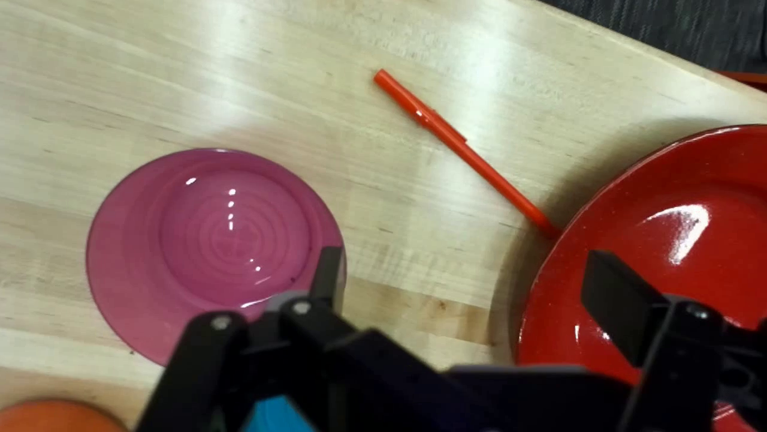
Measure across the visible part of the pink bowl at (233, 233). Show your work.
Real size ~ 13.4 cm
Edges: (92, 297), (307, 185)
Size in pixels = sqrt((307 - 92)**2 + (297 - 185)**2) = 242 px
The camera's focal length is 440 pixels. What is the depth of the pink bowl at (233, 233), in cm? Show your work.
Distance from the camera = focal length * real size / size in pixels = 440 * 13.4 / 242 = 24.4 cm
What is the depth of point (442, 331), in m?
0.29
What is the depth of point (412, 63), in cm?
23.9
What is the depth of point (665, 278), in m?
0.29
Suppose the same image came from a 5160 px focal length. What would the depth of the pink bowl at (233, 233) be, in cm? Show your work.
Distance from the camera = focal length * real size / size in pixels = 5160 * 13.4 / 242 = 285.7 cm
